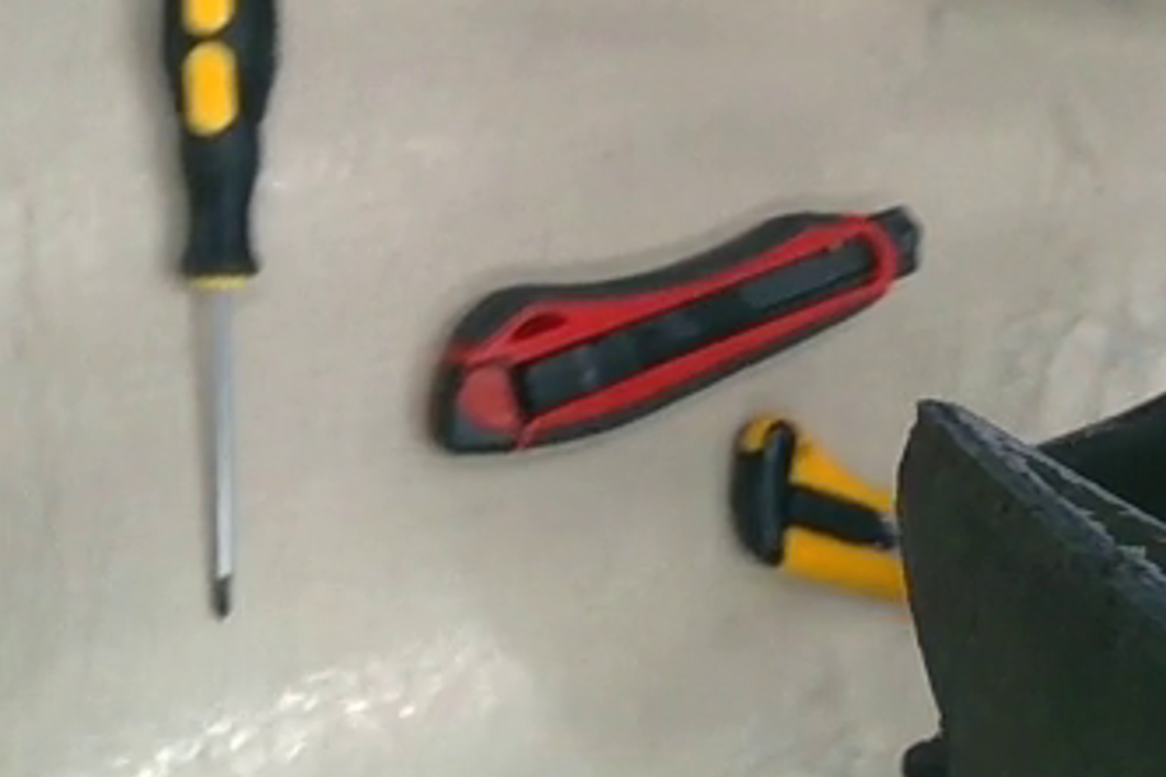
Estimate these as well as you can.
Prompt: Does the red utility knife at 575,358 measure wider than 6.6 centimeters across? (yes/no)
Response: no

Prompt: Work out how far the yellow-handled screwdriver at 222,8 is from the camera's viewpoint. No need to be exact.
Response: 33 centimeters

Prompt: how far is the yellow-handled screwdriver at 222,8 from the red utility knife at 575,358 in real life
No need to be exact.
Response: 12 centimeters

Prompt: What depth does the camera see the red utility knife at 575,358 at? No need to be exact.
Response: 37 centimeters

